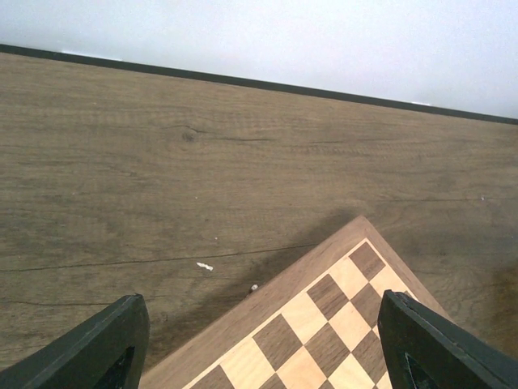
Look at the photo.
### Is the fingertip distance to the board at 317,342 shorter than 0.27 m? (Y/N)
Y

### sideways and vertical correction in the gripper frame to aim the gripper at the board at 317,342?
0.044 m to the right, then 0.141 m down

